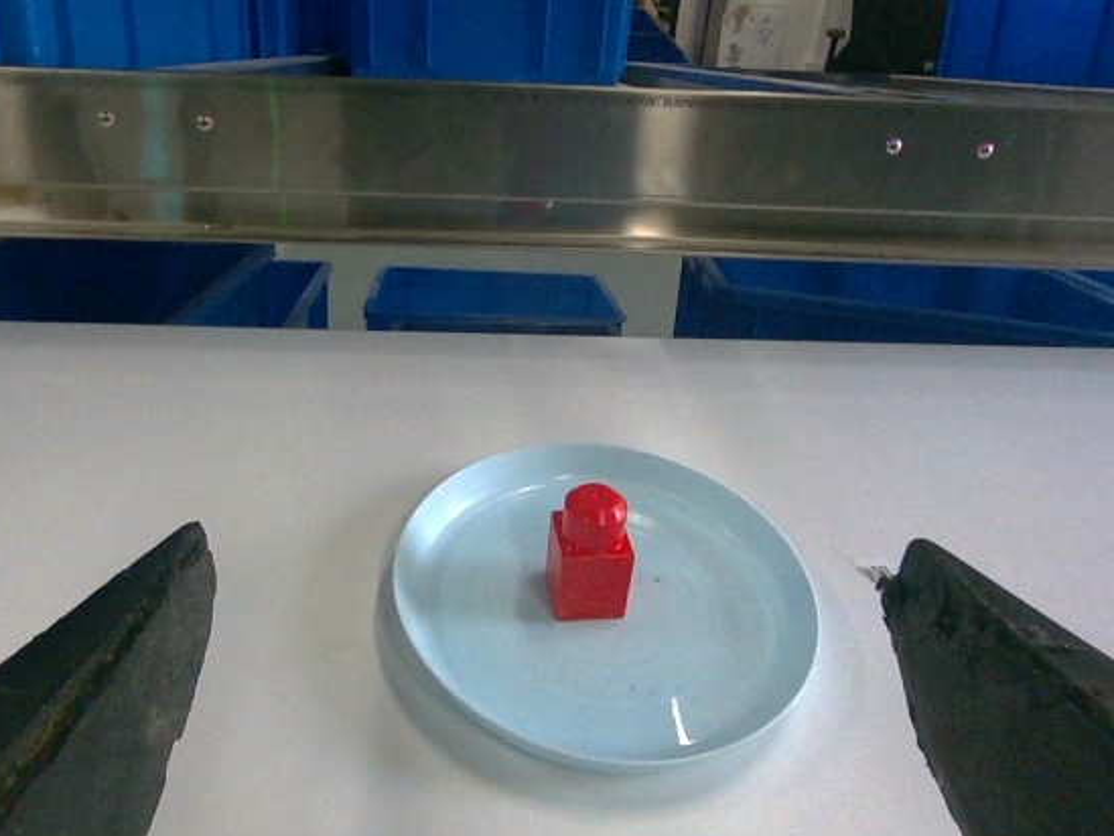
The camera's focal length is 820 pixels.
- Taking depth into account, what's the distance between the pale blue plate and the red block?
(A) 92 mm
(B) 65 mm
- B
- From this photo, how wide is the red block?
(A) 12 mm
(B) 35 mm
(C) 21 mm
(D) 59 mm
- B
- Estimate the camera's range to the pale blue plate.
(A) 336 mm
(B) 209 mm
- A
